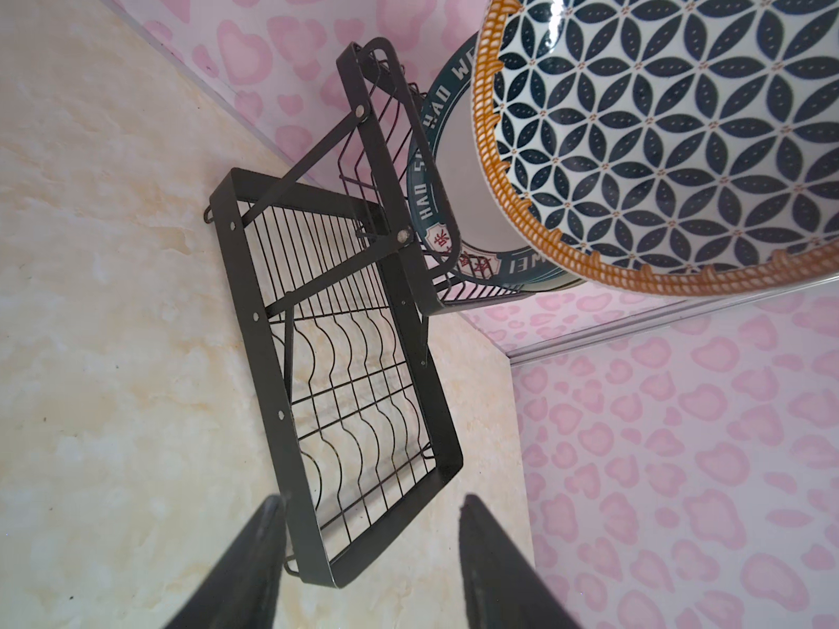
Where do I need to move, side to side and up and down, to be pointing at the raised top basket seen at <380, 137>? -> 6 mm right; 80 mm up
The raised top basket seen at <380, 137> — how far ahead of the fingertips along the approach axis? -> about 220 mm
